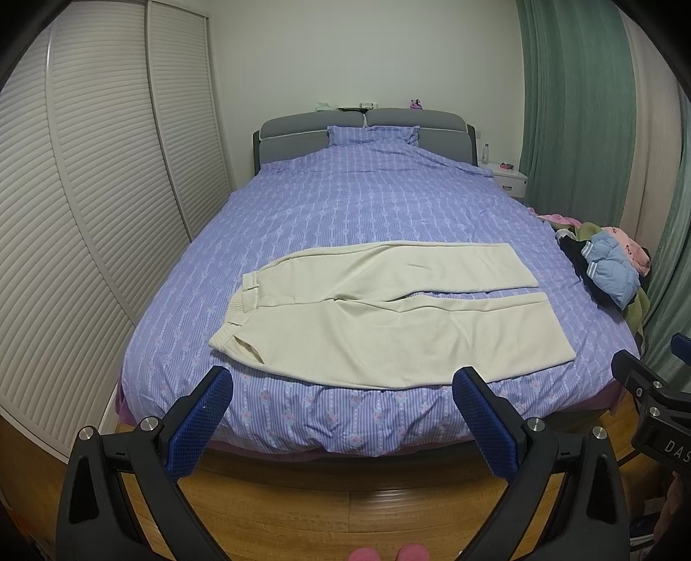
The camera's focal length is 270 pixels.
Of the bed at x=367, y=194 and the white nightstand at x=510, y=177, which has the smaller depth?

the bed

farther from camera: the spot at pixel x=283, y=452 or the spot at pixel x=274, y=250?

the spot at pixel x=274, y=250

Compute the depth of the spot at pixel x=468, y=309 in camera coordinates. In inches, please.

25.6 inches

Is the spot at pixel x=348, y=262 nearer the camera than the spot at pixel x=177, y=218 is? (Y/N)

Y

